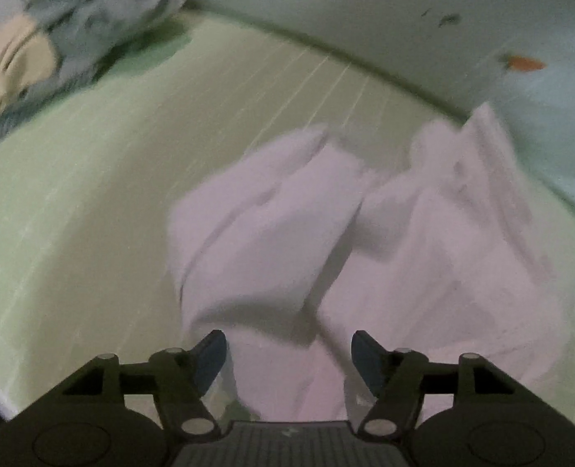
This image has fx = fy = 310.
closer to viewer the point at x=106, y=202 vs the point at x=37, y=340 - the point at x=37, y=340
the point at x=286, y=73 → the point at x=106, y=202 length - 0.299 m
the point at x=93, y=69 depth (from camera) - 0.324 m
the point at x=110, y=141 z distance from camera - 0.277 m
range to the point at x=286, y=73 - 0.395 m
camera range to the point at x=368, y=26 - 0.378 m
